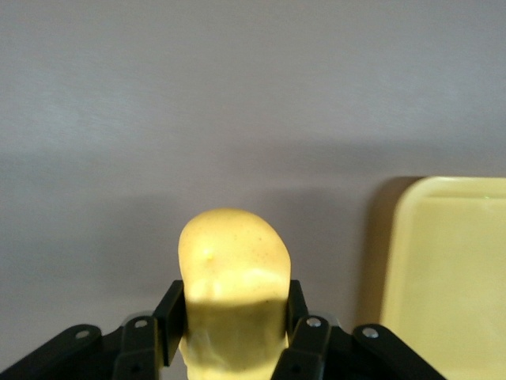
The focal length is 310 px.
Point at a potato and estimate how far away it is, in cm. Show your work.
Position in the image: (233, 265)
Edges: (184, 294), (288, 294)
Span in pixels = 288 - 184 = 104 px
Real span ≈ 4.7 cm
Depth = focal length · real span / span in pixels = 310 · 4.7 / 104 = 14.0 cm
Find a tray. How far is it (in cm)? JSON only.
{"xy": [455, 277], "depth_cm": 30.4}
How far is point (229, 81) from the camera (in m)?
0.256
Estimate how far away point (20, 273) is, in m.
0.273
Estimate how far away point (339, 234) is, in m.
0.288
